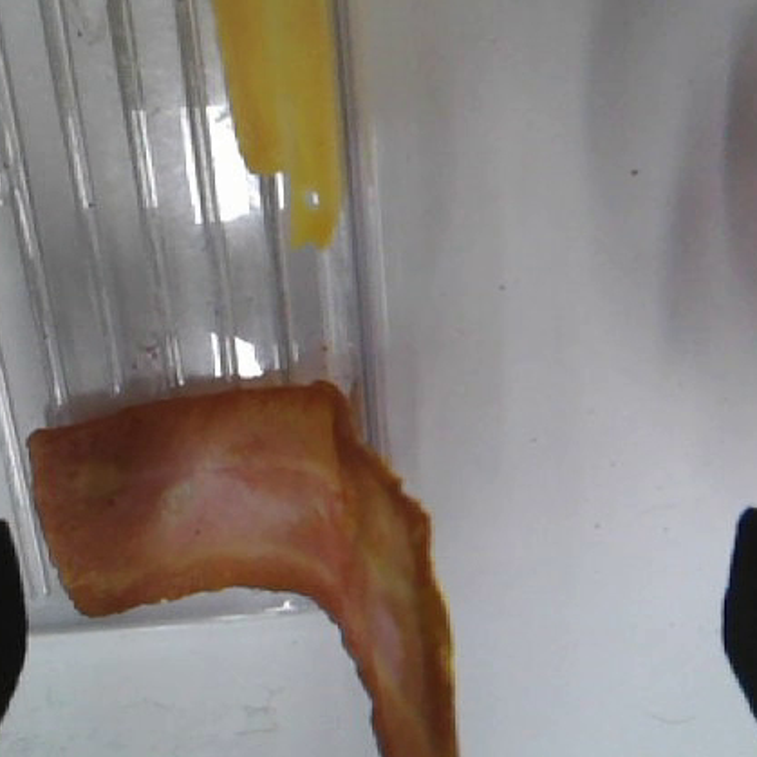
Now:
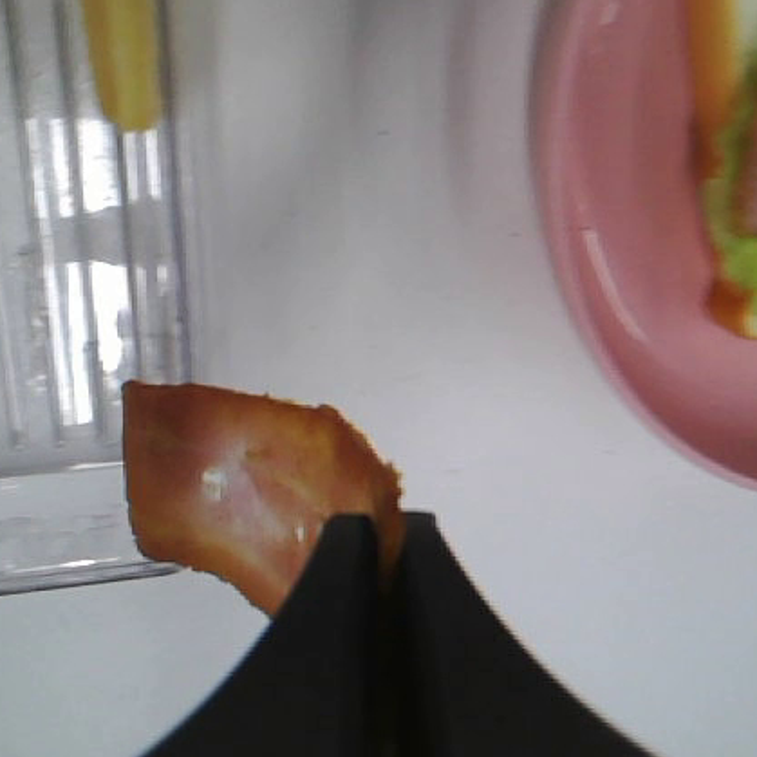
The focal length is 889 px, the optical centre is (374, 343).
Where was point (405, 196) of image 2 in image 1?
[669, 253]
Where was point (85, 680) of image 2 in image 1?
out of view
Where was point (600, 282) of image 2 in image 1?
out of view
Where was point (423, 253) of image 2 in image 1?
[691, 333]
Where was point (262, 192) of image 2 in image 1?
[464, 254]
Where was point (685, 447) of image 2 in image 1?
out of view
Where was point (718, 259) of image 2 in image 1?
out of view
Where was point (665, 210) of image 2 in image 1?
out of view
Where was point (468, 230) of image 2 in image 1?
out of view
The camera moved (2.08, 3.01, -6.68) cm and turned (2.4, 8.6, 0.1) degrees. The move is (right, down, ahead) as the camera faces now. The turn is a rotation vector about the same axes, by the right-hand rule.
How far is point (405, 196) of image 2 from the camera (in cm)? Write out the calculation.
In image 1: (669, 253)
Lens distortion: small
Corrected for the turn = (669, 253) rotated by (-2.4, -8.6, -0.1) degrees = (526, 293)
Parallax in x = 526 - 405 = 121 px
Pixels from centre = 526 - 374 = 152 px
Depth = (focal length * move right - pixels from centre * move ahead) / parallax = (889 * 2.08 - 152 * (-6.68)) / 121 = (1849.12 - (-1015.36)) / 121 = 2864.48 / 121 = 23.7 cm
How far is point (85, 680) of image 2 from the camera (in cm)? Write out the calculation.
In image 1: out of view, so can't triangulate
Depth by eye ≈ 26.6 cm
